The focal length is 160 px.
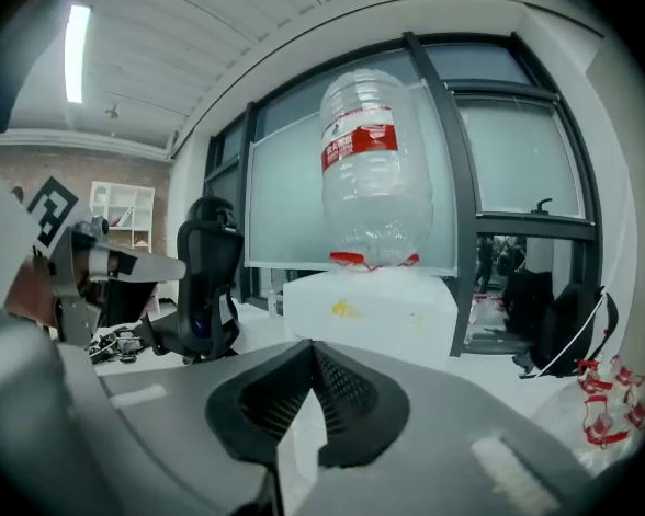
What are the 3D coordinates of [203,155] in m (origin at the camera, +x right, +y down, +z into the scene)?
(-1.599, -1.431, 1.748)

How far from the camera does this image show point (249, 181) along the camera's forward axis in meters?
1.406

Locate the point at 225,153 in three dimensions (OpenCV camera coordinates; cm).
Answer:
(-125.7, -138.9, 178.4)

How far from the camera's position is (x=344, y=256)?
11.95 inches

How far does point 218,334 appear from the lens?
2.266ft

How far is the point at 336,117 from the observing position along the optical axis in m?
0.277

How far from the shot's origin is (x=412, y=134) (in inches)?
9.80

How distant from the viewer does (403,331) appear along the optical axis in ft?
0.641

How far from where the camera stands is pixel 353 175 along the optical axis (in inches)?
10.62

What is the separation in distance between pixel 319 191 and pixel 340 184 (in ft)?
2.789

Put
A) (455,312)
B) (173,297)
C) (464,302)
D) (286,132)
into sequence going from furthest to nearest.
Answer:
(173,297) → (286,132) → (464,302) → (455,312)

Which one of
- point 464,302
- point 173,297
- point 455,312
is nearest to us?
point 455,312

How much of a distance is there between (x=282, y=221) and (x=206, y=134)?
6.628 ft

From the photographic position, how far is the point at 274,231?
4.237 ft

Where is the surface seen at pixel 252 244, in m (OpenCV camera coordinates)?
(-0.633, -0.123, 1.433)

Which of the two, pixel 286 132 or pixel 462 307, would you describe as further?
pixel 286 132

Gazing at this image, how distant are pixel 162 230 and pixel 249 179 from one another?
2.028 m

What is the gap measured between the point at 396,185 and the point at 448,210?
716 mm

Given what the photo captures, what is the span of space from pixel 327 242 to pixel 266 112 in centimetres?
159.0

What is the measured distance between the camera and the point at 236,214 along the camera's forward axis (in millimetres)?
1408

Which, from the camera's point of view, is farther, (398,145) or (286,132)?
(286,132)

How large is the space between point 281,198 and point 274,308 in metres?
0.838
